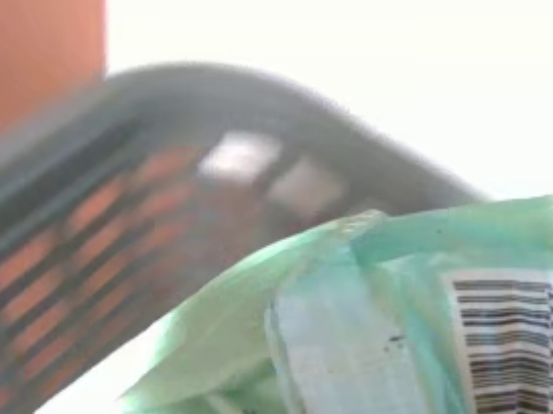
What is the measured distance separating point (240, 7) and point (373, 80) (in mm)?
115

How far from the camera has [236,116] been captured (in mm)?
296

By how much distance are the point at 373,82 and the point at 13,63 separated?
264 millimetres

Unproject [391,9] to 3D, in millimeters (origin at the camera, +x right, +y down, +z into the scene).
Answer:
(76, -130, 430)

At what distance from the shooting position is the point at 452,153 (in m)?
0.467

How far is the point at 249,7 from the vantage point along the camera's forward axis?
0.501 m

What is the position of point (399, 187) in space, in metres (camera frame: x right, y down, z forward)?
(0.053, -0.008, 0.278)

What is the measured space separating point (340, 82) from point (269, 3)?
0.075 metres

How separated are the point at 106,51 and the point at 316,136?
1.264ft

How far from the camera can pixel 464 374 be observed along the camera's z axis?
2.85 inches

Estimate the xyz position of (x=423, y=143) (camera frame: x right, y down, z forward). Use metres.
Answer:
(0.109, -0.047, 0.477)

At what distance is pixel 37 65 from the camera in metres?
0.553

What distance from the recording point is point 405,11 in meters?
0.423

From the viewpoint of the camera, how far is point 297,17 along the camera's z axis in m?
0.480

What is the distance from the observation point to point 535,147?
1.381ft

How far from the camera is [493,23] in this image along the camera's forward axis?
1.284 feet
